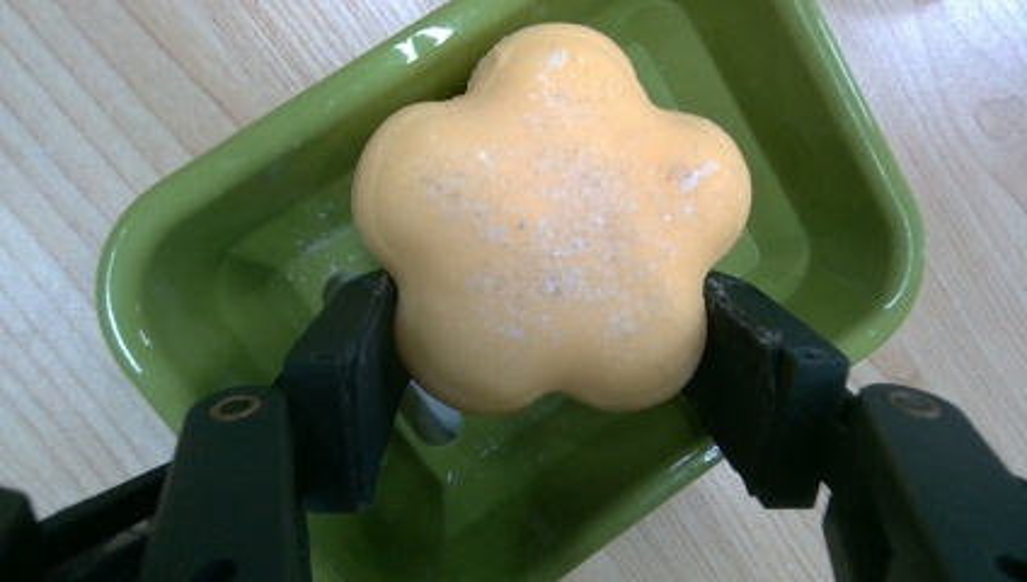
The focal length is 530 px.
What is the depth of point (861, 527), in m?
0.065
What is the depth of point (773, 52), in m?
0.091
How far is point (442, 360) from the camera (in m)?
0.074
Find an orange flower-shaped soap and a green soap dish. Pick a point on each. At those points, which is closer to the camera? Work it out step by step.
Orange flower-shaped soap: at (551, 197), depth ~ 7.1 cm
Green soap dish: at (500, 503), depth ~ 10.8 cm
Comparison: 7.1 < 10.8
Closer to the camera: orange flower-shaped soap
